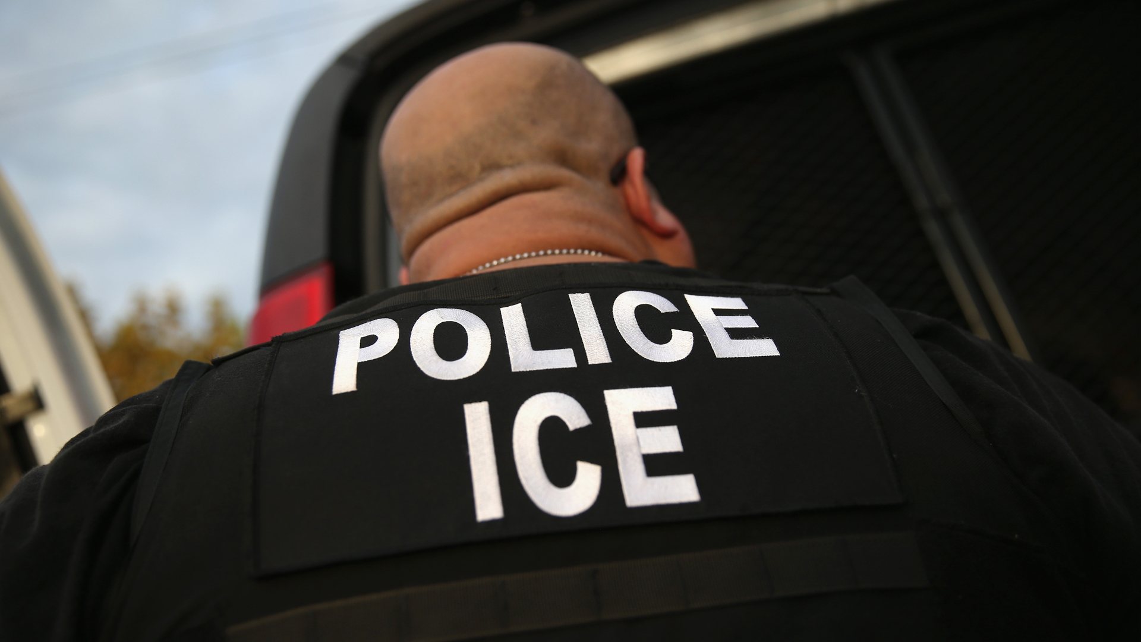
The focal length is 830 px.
the black tactical vest camera range ... 17.5 inches
